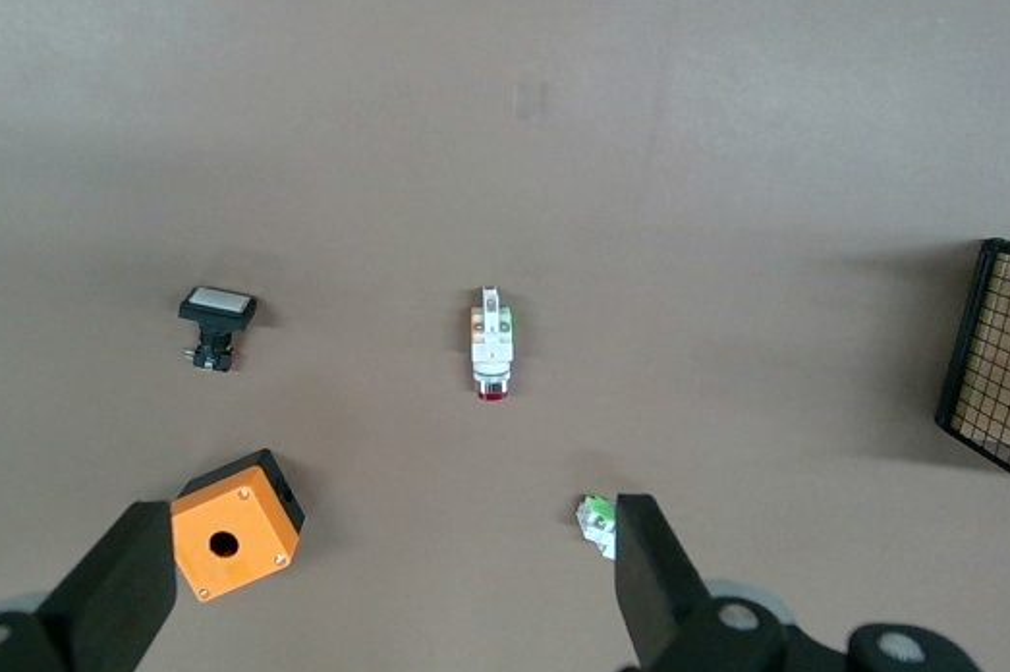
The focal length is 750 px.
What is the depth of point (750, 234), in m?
0.573
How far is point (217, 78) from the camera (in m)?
0.554
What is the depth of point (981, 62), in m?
0.551
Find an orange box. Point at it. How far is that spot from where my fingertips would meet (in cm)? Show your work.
Where the fingertips would meet: pixel (399, 515), depth ≈ 16.4 cm
Orange box: pixel (236, 518), depth ≈ 54.5 cm
Ahead = object depth - fingertip depth = 54.5 - 16.4 = 38.1 cm
Right of the fingertips ≈ -14.3 cm
Down from the fingertips ≈ 14.7 cm
Distance = √(ahead² + right² + down²) = √(38.1² + (-14.3)² + 14.7²) = 43.3 cm
